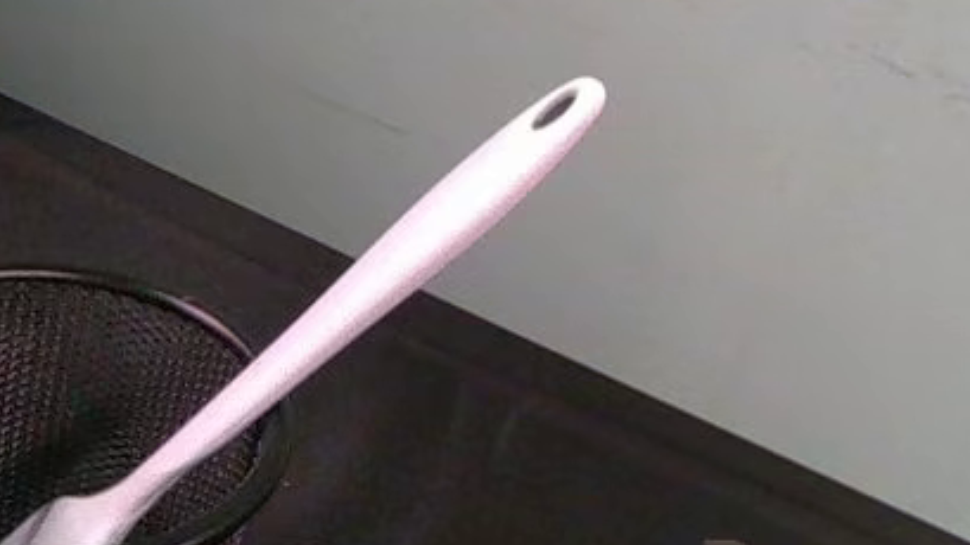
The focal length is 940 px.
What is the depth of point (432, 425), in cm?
37.1
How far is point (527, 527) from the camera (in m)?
0.339
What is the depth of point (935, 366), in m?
0.692
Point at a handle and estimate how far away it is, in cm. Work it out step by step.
Pixel: (506, 169)
Edges: (129, 510), (599, 82)
Size in the image = sqrt((599 - 129)^2 + (510 - 82)^2) = 636 px
Real size: about 13.3 cm
Depth = focal length * real size / size in the image = 940 * 13.3 / 636 = 19.7 cm
